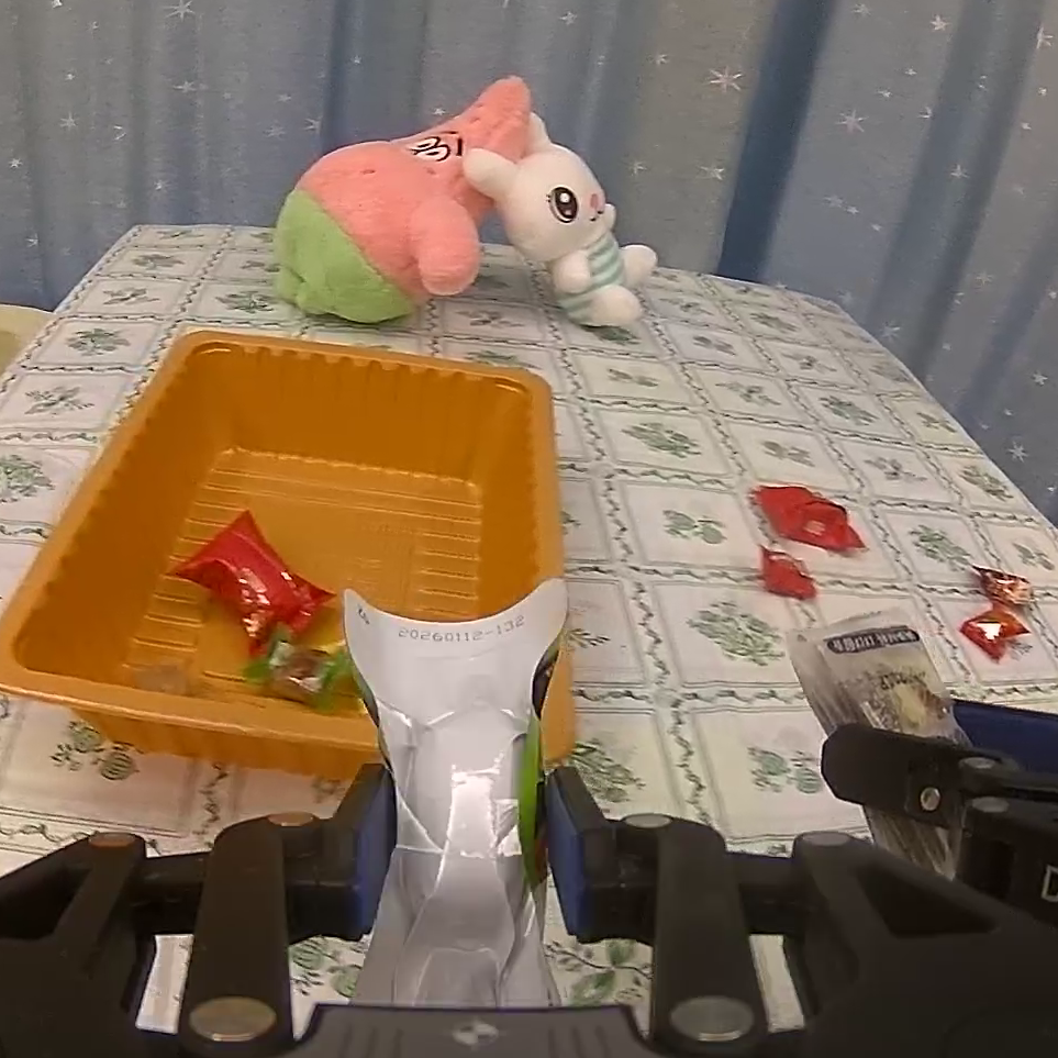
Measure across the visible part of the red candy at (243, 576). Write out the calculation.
Real span ≈ 5.9 cm
Opposite edges: (209, 542), (300, 632)
Apparent span = √((300 - 209)² + (632 - 542)²) = 128 px
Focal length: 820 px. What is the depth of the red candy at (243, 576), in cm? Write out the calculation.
Depth = focal length × real span / apparent span = 820 × 5.9 / 128 = 37.8 cm
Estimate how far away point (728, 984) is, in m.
0.064
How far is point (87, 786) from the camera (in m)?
0.294
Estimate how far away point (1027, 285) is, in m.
0.806
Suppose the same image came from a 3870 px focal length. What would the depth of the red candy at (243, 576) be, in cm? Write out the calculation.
Depth = focal length × real span / apparent span = 3870 × 5.9 / 128 = 178.4 cm
